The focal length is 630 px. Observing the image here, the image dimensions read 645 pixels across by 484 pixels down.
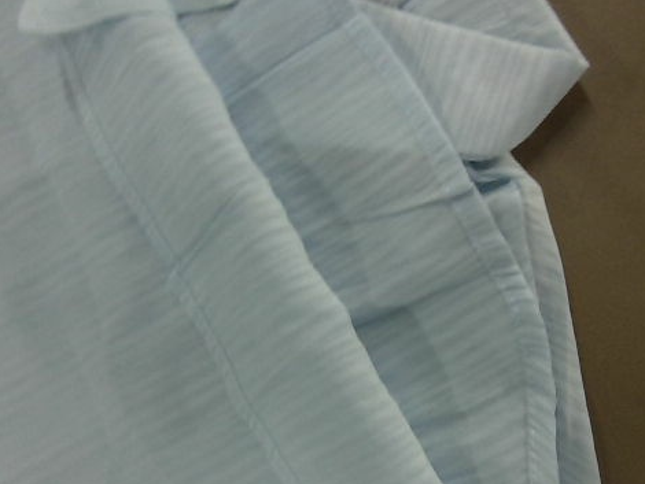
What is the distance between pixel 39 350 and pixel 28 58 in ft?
0.404

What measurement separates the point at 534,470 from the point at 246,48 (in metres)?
0.186

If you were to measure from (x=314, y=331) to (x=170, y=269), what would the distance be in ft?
0.212

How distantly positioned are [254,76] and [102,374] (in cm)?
13.0

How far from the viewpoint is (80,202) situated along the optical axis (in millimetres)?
266

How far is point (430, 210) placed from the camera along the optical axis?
21.6cm

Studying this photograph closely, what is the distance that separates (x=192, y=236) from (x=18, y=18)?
128mm

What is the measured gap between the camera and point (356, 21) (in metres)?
0.237

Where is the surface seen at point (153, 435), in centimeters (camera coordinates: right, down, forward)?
(-6.3, 7.2, 23.9)

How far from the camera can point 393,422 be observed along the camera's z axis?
21.2cm

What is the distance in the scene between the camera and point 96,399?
25.0 centimetres

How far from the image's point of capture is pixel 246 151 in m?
0.246

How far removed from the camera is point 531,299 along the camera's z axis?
0.671ft

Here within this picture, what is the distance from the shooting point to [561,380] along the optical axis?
0.657ft

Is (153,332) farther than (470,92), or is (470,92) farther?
(153,332)

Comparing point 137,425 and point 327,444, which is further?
point 137,425

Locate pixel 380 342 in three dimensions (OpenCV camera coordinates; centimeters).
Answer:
(2.0, 3.5, 21.7)

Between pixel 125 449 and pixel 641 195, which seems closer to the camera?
pixel 641 195

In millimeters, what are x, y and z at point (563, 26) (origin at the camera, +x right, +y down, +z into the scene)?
(83, -75, 216)

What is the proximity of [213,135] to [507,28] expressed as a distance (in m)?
0.116

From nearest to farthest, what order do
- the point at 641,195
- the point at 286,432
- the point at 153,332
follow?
the point at 641,195 → the point at 286,432 → the point at 153,332

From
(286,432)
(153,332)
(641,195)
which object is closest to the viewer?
(641,195)

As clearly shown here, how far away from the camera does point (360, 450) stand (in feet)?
0.701
